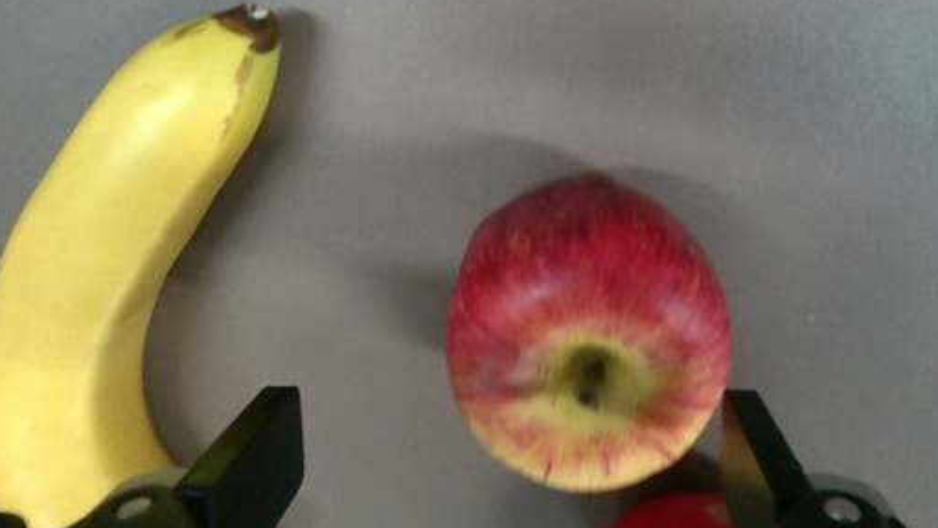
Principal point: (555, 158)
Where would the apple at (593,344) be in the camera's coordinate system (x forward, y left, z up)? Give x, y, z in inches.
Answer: (6.2, -0.3, -1.6)
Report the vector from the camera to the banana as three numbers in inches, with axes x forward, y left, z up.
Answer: (7.4, 5.2, -2.7)
